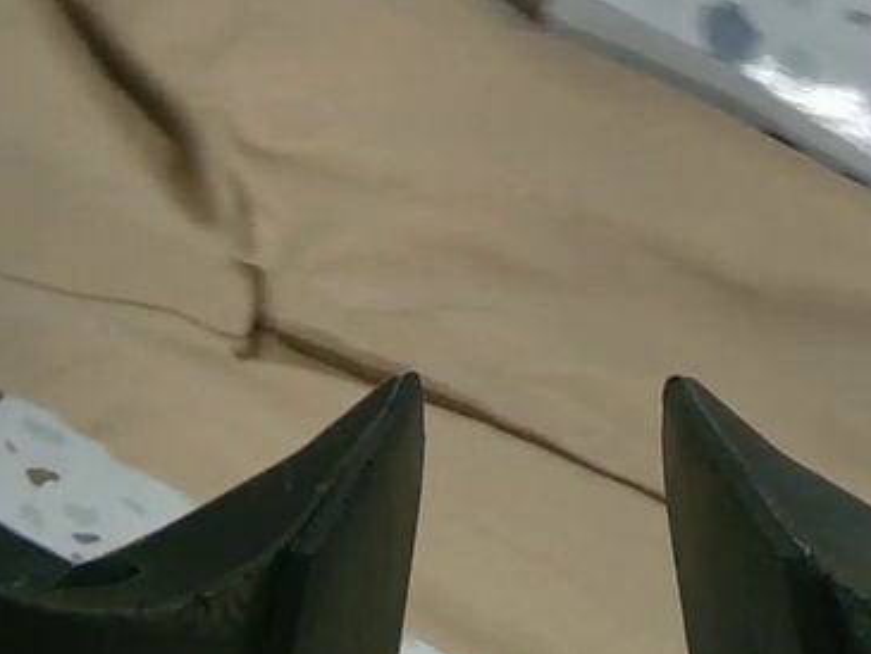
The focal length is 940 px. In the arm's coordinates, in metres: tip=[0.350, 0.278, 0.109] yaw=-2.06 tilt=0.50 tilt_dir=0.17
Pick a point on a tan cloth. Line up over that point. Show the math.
Tan cloth: at (464, 199)
Going straight down, the gripper lands at: (670, 179)
Gap right in the image ≈ -0.056 m
Gap up in the image ≈ -0.013 m
Image right, in the arm's axes = (cos(yaw), sin(yaw)) = (cos(-2.06), sin(-2.06)) = (-0.470, -0.883)
Image up, in the arm's axes = (-sin(yaw), cos(yaw)) = (0.883, -0.470)
Move = gap right × image right + gap up × image up = -0.056 × (-0.470, -0.883) + (-0.013) × (0.883, -0.470) = (0.015, 0.056) m
Target = tip + move = (0.350, 0.278) + (0.015, 0.056) = (0.365, 0.334) m
Length of the move = √(0.015² + 0.056²) = 0.058 m
Lined up before the move (within 0.02 m)? 0.058 ≥ 0.02, so no
